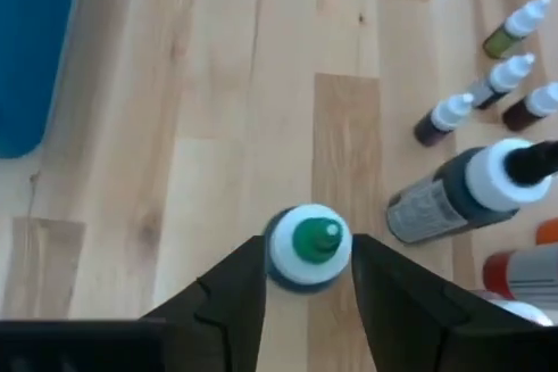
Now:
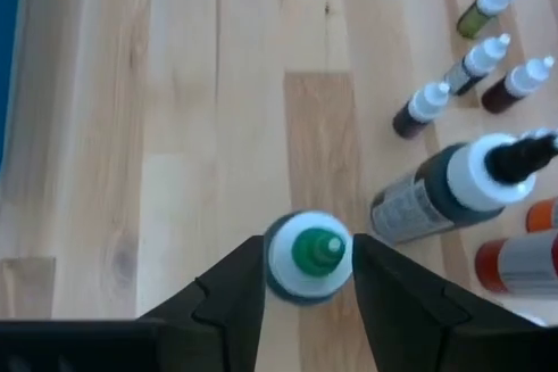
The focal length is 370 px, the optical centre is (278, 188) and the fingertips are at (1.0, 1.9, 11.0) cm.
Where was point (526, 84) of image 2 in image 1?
[547, 105]
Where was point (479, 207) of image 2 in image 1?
[494, 206]
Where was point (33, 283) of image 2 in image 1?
[63, 244]
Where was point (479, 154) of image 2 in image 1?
[497, 155]
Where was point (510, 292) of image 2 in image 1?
[516, 299]
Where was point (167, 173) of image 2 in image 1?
[197, 156]
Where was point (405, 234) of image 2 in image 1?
[418, 233]
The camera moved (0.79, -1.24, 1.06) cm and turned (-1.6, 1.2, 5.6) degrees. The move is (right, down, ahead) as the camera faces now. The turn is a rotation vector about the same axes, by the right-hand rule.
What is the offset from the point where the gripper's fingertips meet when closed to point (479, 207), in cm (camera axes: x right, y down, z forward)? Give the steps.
Same point in image 1: (494, 206)
Lens distortion: small
Without the rotation = (494, 206) rotated by (1.6, -1.2, -5.6) degrees = (484, 175)
Parallax in y = 175 - 207 = -32 px
Pixels from centre = 175 - 188 = -13 px
Depth = (focal length · move down - pixels from centre · move ahead) / parallax = (370 · (-1.24) - (-13) · 1.06) / (-32) = (-458.8 - (-13.78)) / (-32) = -445.02 / (-32) = 13.9 cm
Right of the camera = (x - centre x) · depth / focal length = (479 - 278) · 13.9 / 370 = 7.6 cm
Down from the camera = (y - centre y) · depth / focal length = (207 - 188) · 13.9 / 370 = 0.7 cm
Offset = (right, down, depth) - fingertips = (7.6, 0.7, 13.9) - (1.0, 1.9, 11.0) = (6.6, -1.2, 2.9) cm
Is that point where the fingertips would close? no
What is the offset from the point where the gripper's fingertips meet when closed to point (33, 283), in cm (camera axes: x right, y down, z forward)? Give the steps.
Same point in image 1: (63, 244)
Lens distortion: small
Without the rotation = (63, 244) rotated by (1.6, -1.2, -5.6) degrees = (60, 255)
Parallax in y = 255 - 283 = -28 px
Pixels from centre = 255 - 188 = 67 px
Depth = (focal length · move down - pixels from centre · move ahead) / parallax = (370 · (-1.24) - 67 · 1.06) / (-28) = (-458.8 - 71.02) / (-28) = -529.82 / (-28) = 18.9 cm
Right of the camera ≈ -12.7 cm
Down from the camera ≈ 4.9 cm
Offset = (right, down, depth) - fingertips = (-12.7, 4.9, 18.9) - (1.0, 1.9, 11.0) = (-13.7, 3.0, 7.9) cm
Is that point where the fingertips would close? no
